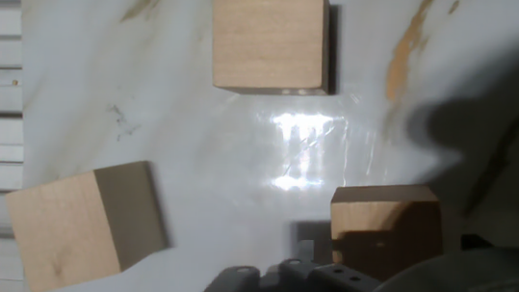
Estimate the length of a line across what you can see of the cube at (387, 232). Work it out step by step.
Actual size: about 4.8 cm
Opposite edges: (331, 234), (441, 231)
Apparent size = sqrt((441 - 331)^2 + (234 - 231)^2) = 110 px
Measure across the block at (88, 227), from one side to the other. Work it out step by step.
Actual size: about 4.8 cm
Opposite edges: (74, 176), (102, 277)
Apparent size = sqrt((102 - 74)^2 + (277 - 176)^2) = 105 px
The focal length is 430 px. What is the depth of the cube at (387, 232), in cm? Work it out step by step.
Distance from the camera = focal length * actual size / apparent size = 430 * 4.8 / 110 = 18.8 cm
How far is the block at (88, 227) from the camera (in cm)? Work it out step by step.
Distance from the camera = focal length * actual size / apparent size = 430 * 4.8 / 105 = 19.7 cm
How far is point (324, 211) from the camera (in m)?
0.24
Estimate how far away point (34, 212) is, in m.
0.21
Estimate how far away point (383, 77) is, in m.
0.24
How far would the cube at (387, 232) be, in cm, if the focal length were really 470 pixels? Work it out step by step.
Distance from the camera = focal length * actual size / apparent size = 470 * 4.8 / 110 = 20.5 cm
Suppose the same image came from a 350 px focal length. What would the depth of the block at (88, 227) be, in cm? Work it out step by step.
Distance from the camera = focal length * actual size / apparent size = 350 * 4.8 / 105 = 16.0 cm
